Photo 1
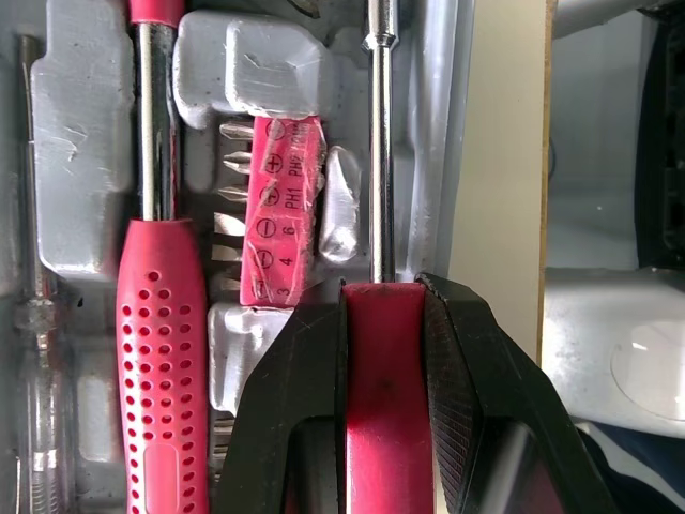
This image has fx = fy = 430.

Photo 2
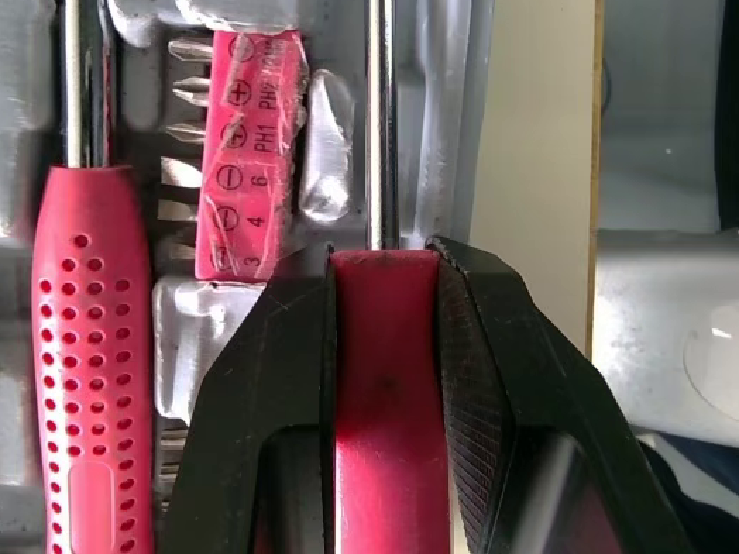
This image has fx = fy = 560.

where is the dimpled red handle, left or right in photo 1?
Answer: left
